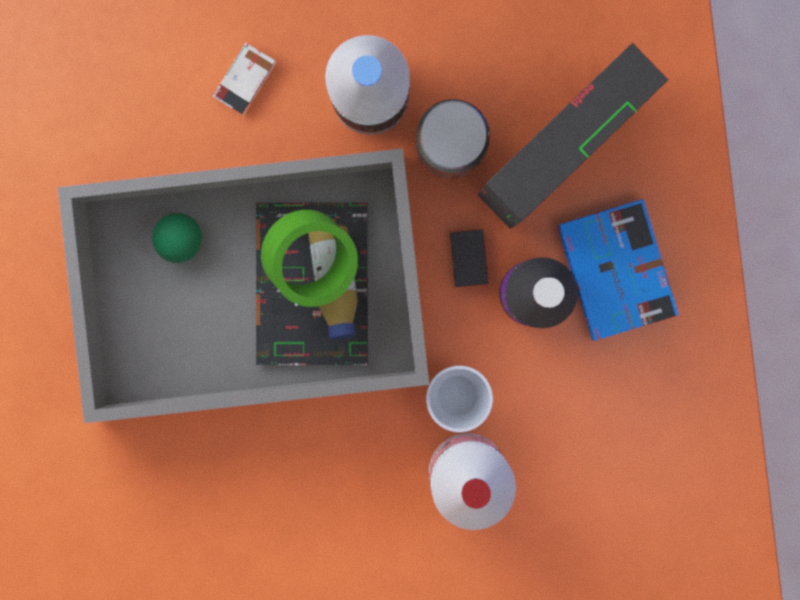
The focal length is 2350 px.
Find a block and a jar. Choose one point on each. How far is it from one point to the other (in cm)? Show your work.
Block: pixel (469, 258), depth: about 267.2 cm
Jar: pixel (452, 138), depth: about 254.1 cm
Gap across the image: about 12.9 cm
Depth gap = 267.2 - 254.1 = 13.1 cm
Distance = sqrt(gap across the image^2 + depth gap^2) = sqrt(12.9^2 + 13.1^2) = 18.4 cm
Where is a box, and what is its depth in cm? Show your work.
Pixel: (572, 136)
Edge pixels: (554, 117), (590, 155)
Span in the image = sqrt((590 - 554)^2 + (155 - 117)^2) = 52 px
Actual span: about 5.5 cm
Distance = focal length * actual span / span in the image = 2350 * 5.5 / 52 = 248.6 cm
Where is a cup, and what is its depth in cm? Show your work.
Pixel: (459, 398)
Edge pixels: (459, 366), (459, 431)
Span in the image = 431 - 366 = 65 px
Actual span: about 7.4 cm
Distance = focal length * actual span / span in the image = 2350 * 7.4 / 65 = 267.5 cm
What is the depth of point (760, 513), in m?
2.693
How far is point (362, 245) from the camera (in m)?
2.679
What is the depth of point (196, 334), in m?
2.690
